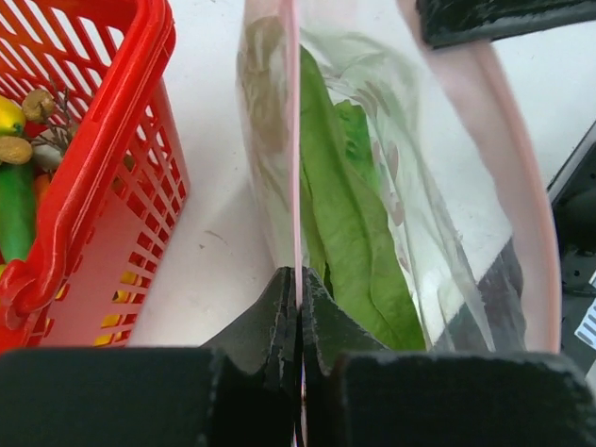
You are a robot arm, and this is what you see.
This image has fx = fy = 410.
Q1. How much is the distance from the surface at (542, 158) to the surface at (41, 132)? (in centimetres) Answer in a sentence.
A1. The actual distance between the surface at (542, 158) and the surface at (41, 132) is close to 48 cm.

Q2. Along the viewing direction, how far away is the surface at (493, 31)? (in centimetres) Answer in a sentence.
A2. The surface at (493, 31) is at a depth of 9 cm.

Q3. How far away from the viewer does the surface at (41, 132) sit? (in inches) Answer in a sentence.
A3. The surface at (41, 132) appears at a camera distance of 12 in.

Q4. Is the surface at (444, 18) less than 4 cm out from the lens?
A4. no

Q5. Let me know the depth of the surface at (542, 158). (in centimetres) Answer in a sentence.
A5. The surface at (542, 158) lies at roughly 43 cm from the camera.

